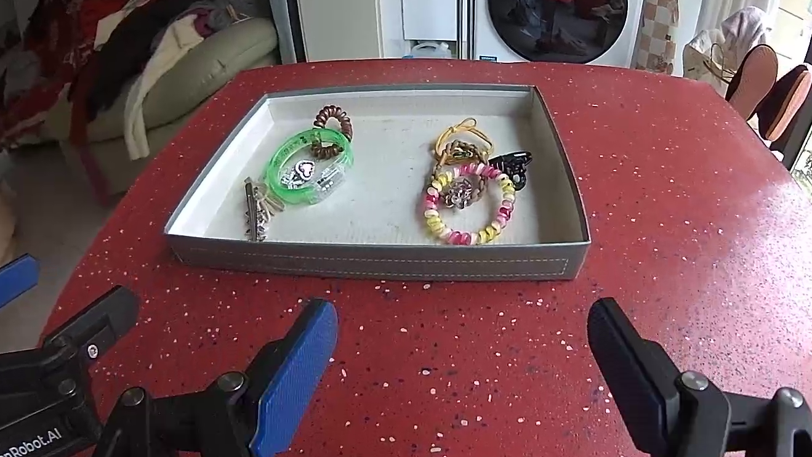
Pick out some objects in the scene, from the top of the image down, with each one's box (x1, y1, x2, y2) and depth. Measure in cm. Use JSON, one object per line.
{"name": "brown slipper", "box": [726, 44, 778, 121], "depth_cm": 67.4}
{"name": "gray shallow box", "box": [164, 84, 590, 280], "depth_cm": 26.4}
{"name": "brown spiral hair tie", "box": [310, 105, 353, 160], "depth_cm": 31.6}
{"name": "green plastic bracelet", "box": [265, 127, 353, 205], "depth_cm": 28.0}
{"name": "black hair claw clip", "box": [489, 151, 533, 192], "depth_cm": 28.8}
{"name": "colorful beaded bracelet", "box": [424, 163, 515, 245], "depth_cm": 25.5}
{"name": "silver hair clip", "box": [244, 178, 284, 242], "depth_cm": 27.3}

